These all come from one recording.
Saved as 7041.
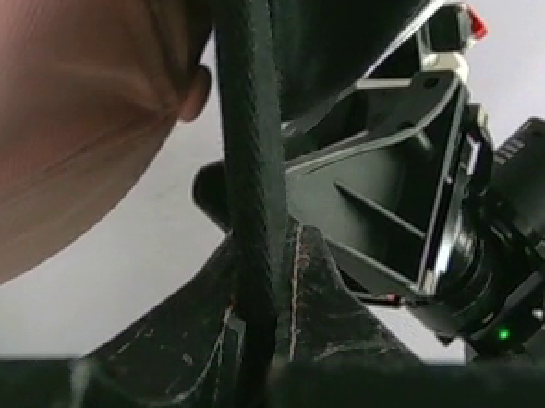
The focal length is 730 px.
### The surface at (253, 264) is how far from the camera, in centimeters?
Approximately 10 cm

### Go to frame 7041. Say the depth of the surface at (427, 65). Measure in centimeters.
Approximately 35 cm

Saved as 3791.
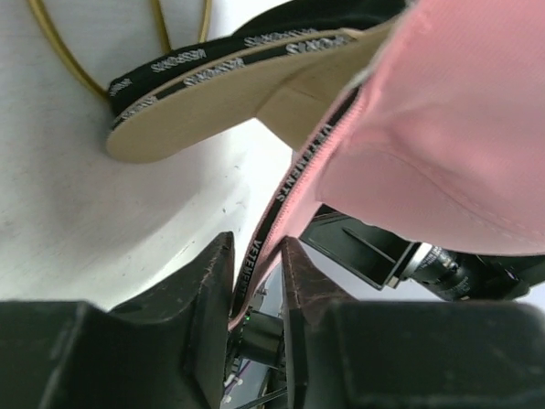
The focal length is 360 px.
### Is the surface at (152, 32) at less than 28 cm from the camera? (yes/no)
Yes

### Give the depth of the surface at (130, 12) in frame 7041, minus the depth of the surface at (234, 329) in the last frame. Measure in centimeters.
-32 cm

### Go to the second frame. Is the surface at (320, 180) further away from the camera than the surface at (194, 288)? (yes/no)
Yes

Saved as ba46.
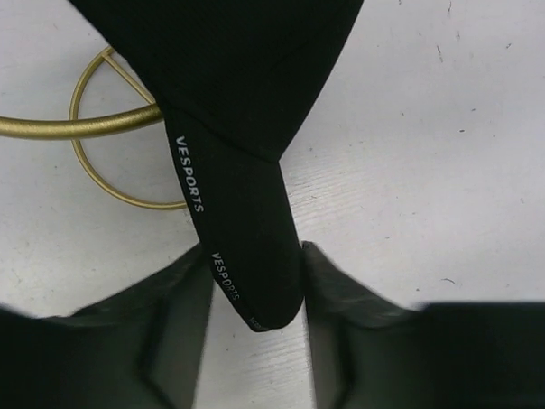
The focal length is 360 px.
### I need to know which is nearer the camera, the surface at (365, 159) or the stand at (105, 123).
The stand at (105, 123)

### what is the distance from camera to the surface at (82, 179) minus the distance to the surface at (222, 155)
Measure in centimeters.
Approximately 17 cm

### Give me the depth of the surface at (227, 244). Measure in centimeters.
Approximately 10 cm

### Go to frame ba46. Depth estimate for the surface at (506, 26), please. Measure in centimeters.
Approximately 31 cm

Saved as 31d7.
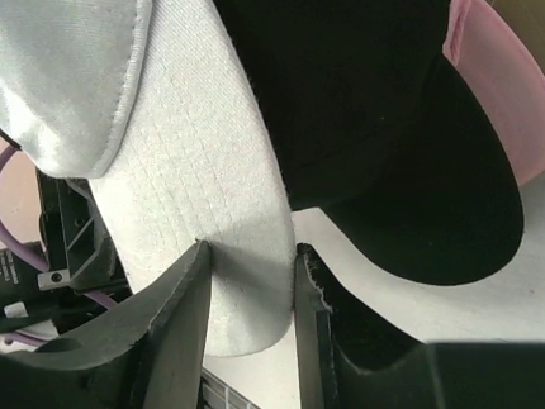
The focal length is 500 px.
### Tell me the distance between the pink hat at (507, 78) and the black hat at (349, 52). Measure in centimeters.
Approximately 8 cm

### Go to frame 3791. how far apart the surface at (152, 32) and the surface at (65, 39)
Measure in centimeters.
Approximately 6 cm

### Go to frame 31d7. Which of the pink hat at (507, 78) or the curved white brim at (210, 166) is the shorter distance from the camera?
The curved white brim

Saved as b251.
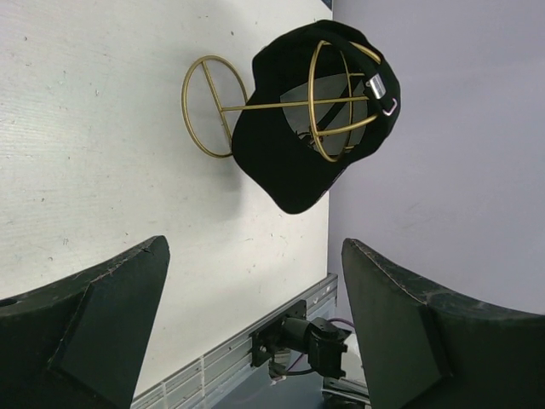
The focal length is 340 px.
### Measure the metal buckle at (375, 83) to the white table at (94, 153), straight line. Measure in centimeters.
Approximately 29 cm

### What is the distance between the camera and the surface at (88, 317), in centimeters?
Approximately 8 cm

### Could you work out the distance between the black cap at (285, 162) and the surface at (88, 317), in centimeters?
Approximately 40 cm

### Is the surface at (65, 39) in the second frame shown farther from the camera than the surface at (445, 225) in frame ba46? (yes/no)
No

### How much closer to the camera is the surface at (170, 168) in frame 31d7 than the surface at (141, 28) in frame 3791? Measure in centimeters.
4 cm

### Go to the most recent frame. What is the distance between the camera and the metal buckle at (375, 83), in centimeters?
Approximately 33 cm

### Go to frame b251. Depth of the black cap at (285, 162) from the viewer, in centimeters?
Approximately 47 cm

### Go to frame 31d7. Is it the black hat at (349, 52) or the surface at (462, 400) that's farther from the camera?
The black hat at (349, 52)

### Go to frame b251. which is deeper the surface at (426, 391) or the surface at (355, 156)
The surface at (355, 156)

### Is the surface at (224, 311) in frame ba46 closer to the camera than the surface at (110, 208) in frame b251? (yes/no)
Yes

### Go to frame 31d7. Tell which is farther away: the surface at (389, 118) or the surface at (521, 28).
The surface at (521, 28)

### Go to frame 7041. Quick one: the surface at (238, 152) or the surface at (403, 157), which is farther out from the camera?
The surface at (403, 157)

